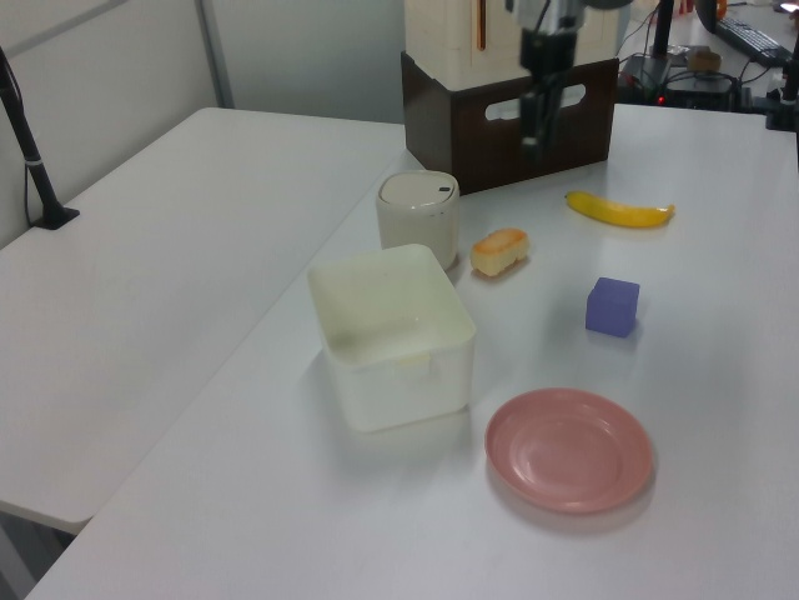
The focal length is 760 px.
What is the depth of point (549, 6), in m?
0.955
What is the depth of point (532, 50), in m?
1.001
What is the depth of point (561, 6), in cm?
95.3
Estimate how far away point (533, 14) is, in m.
0.969
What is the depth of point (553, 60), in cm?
99.8
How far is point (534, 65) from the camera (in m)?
1.009
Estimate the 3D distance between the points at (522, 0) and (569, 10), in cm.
6.3
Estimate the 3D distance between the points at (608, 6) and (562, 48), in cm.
13.3
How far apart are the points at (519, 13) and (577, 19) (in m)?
0.074
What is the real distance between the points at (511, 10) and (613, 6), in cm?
20.7
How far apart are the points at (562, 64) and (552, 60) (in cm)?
1.6
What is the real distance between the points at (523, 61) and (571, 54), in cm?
6.2
